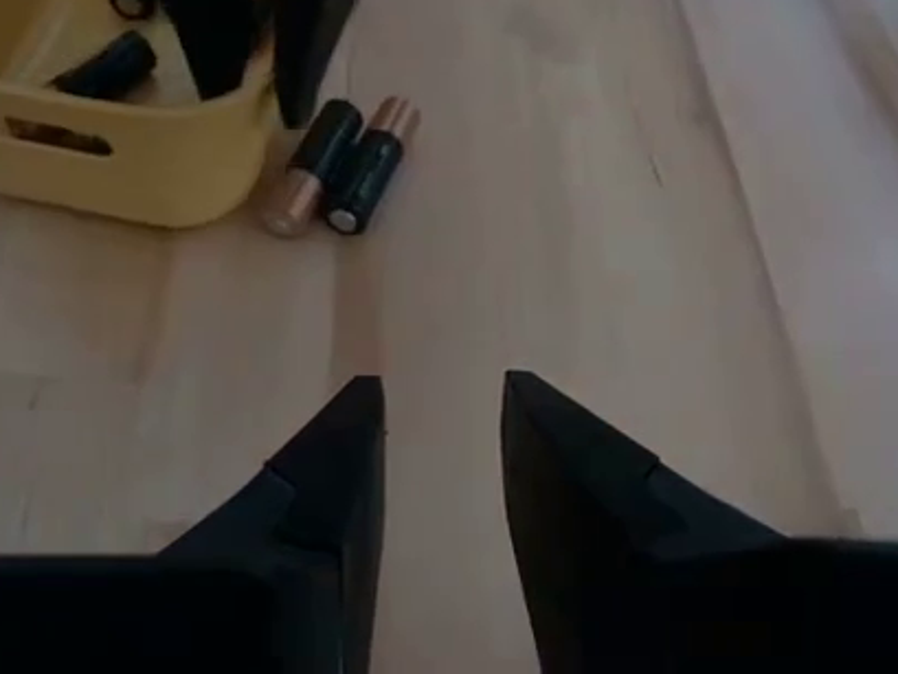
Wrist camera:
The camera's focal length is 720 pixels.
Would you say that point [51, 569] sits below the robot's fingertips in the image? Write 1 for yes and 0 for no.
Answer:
1.
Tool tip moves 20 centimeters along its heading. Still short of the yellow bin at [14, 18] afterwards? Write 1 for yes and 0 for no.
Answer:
0
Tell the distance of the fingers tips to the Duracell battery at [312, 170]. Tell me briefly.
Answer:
About 11.5 centimeters from the Duracell battery at [312, 170].
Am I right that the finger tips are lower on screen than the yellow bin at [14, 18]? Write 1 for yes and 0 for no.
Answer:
1.
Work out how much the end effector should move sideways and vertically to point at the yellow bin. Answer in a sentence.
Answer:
Slide 12.1 centimeters to the left and 5.4 centimeters up.
